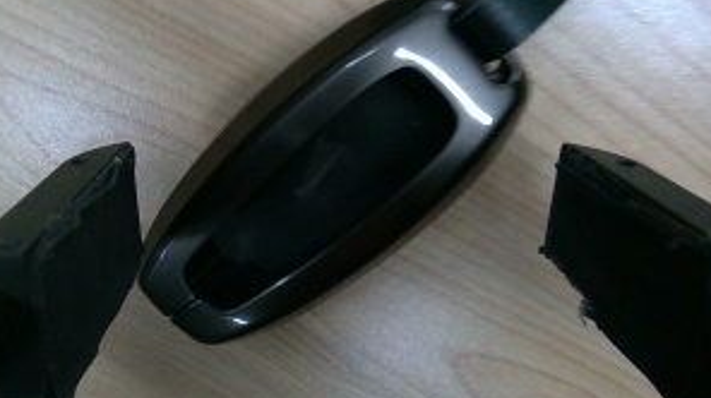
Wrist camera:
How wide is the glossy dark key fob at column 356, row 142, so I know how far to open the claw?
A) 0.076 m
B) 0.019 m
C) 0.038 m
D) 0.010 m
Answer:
C
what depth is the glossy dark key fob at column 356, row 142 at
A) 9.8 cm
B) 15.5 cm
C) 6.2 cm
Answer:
A
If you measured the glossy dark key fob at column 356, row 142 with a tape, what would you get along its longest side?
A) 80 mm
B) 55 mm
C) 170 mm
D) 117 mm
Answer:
A
